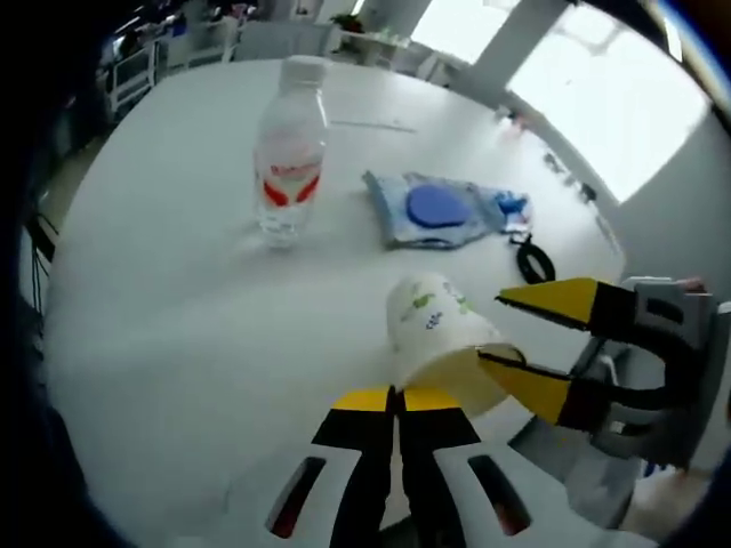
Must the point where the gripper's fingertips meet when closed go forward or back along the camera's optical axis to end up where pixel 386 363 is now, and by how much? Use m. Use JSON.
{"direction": "forward", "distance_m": 0.092}

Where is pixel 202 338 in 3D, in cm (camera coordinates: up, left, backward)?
(-4.9, 16.2, -16.1)

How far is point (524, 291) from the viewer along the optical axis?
10.2 centimetres

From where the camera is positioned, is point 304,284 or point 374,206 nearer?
point 304,284

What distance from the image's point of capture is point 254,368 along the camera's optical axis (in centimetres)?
17.1

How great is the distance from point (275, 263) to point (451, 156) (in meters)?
0.431

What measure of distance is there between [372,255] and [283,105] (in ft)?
0.596

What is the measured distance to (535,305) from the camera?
9.6 cm

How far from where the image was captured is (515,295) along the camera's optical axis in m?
0.105

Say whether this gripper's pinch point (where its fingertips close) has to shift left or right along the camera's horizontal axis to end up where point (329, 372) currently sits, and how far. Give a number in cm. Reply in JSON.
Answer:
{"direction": "left", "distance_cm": 4.8}

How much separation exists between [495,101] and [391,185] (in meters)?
2.834

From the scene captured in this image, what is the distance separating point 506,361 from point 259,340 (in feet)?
0.610

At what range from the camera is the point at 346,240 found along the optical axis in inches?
10.38

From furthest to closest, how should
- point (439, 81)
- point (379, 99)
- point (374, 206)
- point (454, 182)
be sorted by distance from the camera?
point (439, 81) > point (379, 99) > point (454, 182) > point (374, 206)

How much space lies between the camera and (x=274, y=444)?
14.7 centimetres

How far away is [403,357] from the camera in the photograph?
11.2cm

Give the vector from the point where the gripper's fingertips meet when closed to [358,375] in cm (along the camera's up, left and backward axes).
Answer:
(-3.2, 2.5, -7.8)

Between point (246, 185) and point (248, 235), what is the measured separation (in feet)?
0.269

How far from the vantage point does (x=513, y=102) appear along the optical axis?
1.833 m

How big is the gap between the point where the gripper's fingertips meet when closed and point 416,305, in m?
0.043

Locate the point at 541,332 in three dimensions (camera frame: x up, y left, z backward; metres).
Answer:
(-0.080, -0.240, -0.321)

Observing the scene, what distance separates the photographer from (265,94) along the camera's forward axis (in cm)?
36.8

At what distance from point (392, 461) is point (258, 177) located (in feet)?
0.861

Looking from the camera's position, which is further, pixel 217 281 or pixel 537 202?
pixel 537 202

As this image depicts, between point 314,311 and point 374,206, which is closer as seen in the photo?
point 314,311

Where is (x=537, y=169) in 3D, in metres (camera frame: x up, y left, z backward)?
(0.451, -0.596, -0.765)

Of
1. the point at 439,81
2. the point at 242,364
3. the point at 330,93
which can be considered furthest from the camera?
the point at 439,81
